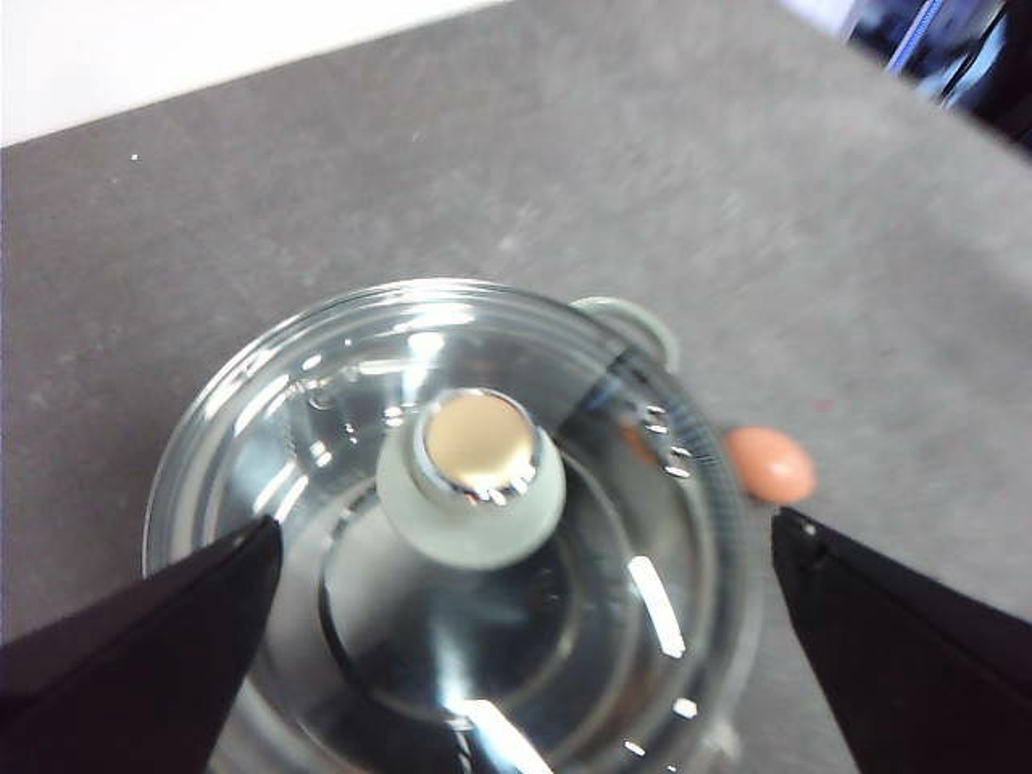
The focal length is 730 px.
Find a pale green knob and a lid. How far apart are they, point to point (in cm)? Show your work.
Pale green knob: pixel (474, 478), depth ≈ 25.3 cm
Lid: pixel (444, 518), depth ≈ 26.1 cm
Offset across the image ≈ 1.9 cm
Depth offset = 26.1 - 25.3 = 0.8 cm
Total distance = sqrt(offset across the image^2 + depth offset^2) = sqrt(1.9^2 + 0.8^2) = 2.1 cm
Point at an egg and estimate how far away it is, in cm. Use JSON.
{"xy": [768, 463], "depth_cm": 47.2}
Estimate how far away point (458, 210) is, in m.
0.590
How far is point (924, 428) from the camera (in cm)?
54.2
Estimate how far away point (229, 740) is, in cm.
24.3
